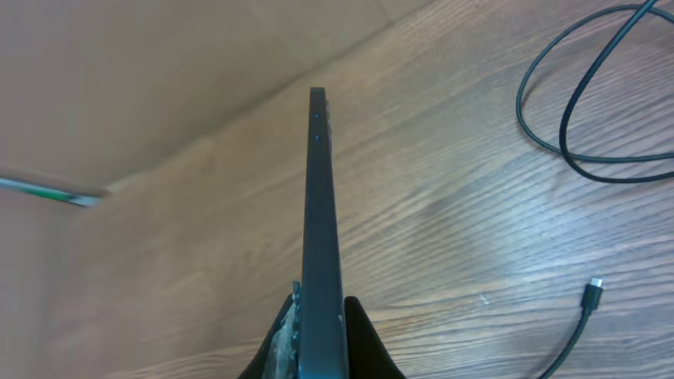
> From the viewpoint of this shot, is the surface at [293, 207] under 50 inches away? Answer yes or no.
Yes.
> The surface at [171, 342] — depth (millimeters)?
About 538 millimeters from the camera.
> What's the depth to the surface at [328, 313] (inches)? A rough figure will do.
About 3 inches from the camera.
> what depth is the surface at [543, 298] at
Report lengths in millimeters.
Looks like 315 millimeters.
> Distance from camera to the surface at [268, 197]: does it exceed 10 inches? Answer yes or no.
Yes.
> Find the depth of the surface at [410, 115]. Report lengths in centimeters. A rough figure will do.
Close to 44 centimeters.
